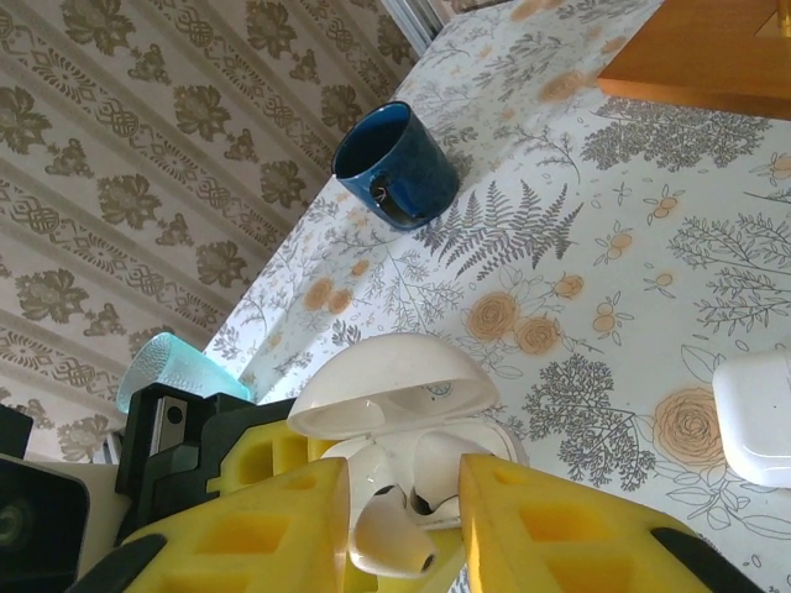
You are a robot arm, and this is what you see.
**Would the mug make it through a 0.1 meters-wide passage?**
Yep

**what length is the mug
Use m.**
Around 0.116 meters

**How far does the camera sit from the tablecloth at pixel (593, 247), in m?**
Around 0.327 meters

**How far away does the mug sit from the point where this was shot, in m?**
Around 0.398 meters

